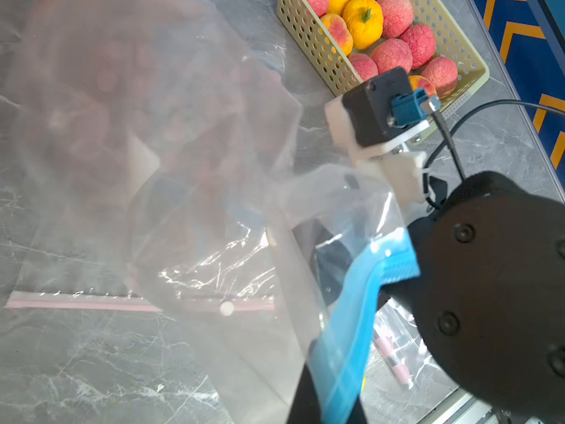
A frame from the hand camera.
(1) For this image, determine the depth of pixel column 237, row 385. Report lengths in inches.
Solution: I'd estimate 14.4 inches.
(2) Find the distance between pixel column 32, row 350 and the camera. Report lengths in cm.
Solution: Pixel column 32, row 350 sits about 34.9 centimetres away.
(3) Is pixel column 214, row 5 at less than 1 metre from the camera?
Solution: yes
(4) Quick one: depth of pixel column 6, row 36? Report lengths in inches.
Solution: 15.1 inches or so.
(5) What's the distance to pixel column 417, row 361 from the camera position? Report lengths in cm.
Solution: Estimated at 40.8 centimetres.
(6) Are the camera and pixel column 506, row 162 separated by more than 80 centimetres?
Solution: no
